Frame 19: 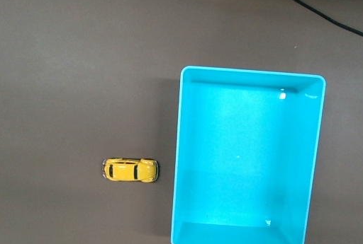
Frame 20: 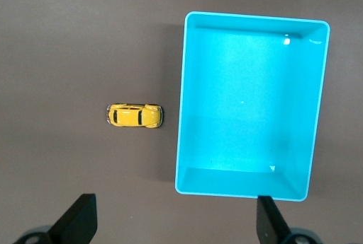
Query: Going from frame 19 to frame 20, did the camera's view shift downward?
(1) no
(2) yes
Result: 2
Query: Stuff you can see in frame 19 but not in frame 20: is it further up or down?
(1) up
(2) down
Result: 1
